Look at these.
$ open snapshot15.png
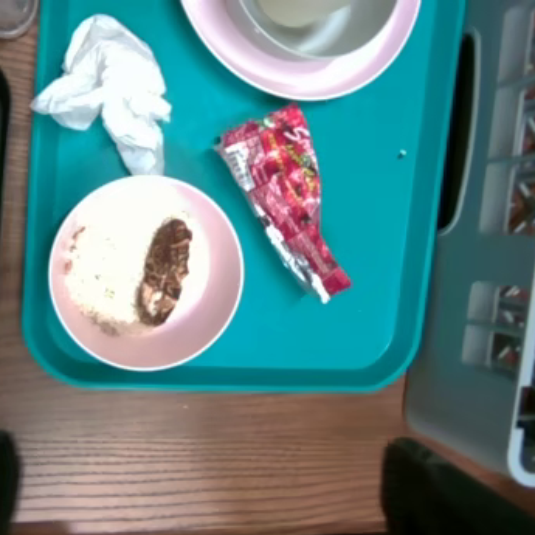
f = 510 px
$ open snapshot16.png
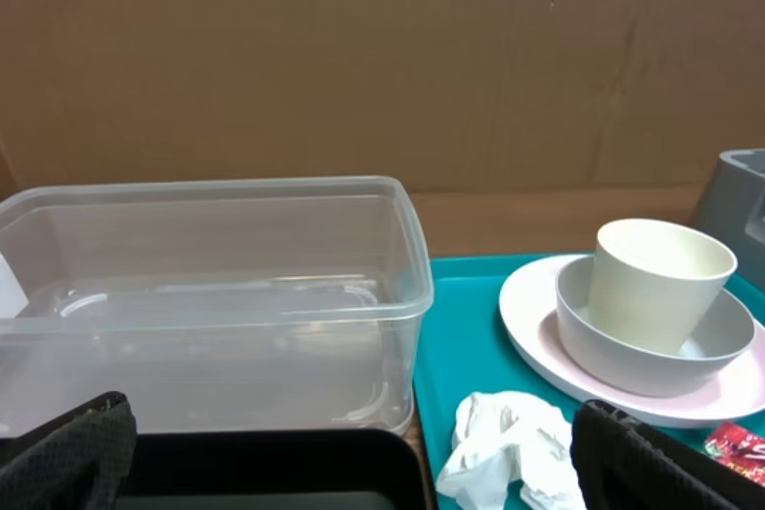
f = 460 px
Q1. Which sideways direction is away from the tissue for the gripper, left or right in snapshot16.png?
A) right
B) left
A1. B)

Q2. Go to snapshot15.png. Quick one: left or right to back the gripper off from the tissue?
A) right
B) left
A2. A)

